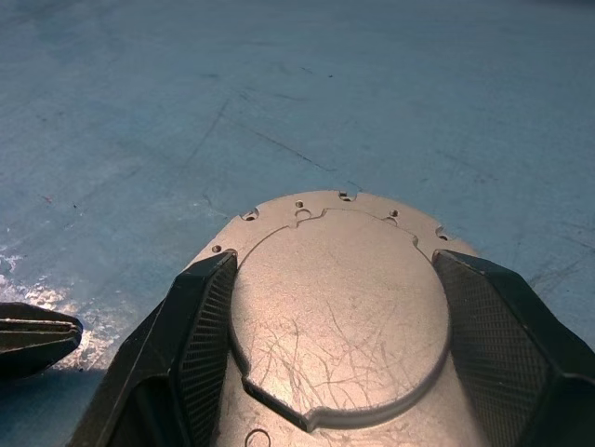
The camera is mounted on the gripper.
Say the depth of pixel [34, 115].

24.8 cm.

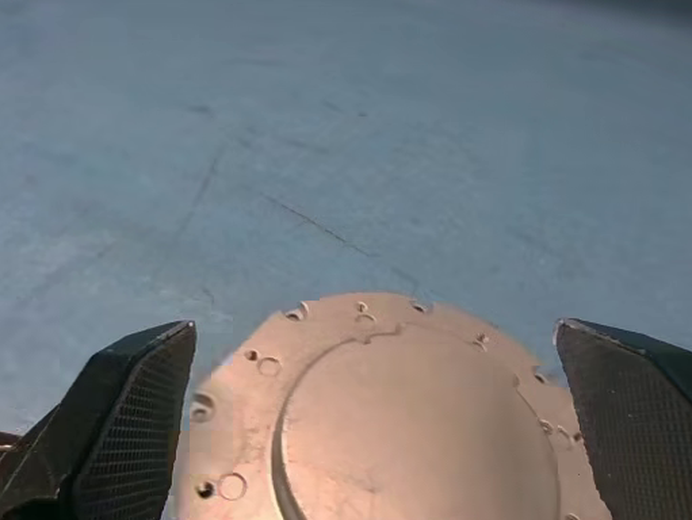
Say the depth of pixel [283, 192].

24.3 cm.

